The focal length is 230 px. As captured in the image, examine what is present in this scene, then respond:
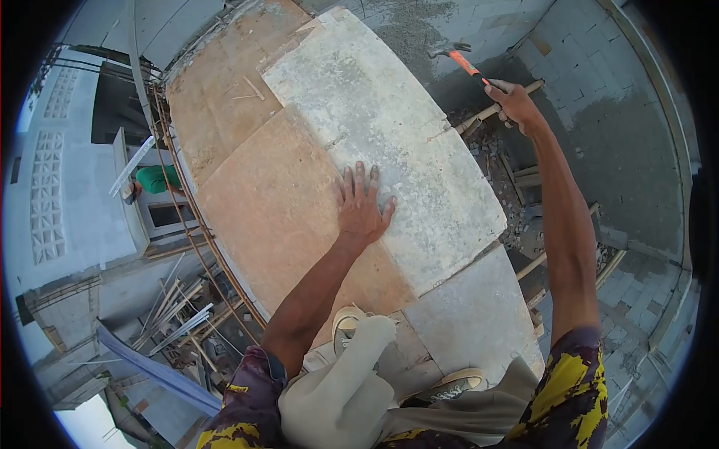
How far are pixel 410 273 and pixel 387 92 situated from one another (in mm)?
414

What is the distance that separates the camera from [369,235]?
0.458 m

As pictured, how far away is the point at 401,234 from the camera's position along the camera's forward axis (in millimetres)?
499

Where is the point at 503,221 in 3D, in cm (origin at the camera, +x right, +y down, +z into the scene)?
(34.8, -1.3, 47.0)

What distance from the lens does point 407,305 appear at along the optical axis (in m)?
0.516

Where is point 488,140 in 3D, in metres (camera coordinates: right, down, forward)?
(2.775, -1.839, 4.063)

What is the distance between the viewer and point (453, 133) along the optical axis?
0.458 meters

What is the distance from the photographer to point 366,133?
1.559 ft

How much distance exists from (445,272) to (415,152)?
0.913 ft

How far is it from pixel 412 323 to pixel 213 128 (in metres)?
0.743

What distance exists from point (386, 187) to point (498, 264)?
0.326 m

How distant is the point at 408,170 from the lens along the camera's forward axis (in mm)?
477

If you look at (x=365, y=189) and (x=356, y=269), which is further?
(x=356, y=269)

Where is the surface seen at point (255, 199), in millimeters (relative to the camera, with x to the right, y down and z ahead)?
(-239, -66, 509)

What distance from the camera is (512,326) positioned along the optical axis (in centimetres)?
49.2

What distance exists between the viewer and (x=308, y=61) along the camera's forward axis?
445 mm

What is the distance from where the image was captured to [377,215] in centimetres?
46.0

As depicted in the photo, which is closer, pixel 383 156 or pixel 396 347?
pixel 383 156

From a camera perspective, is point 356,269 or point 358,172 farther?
point 356,269

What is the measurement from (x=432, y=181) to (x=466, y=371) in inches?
20.70

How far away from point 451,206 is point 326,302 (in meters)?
0.332
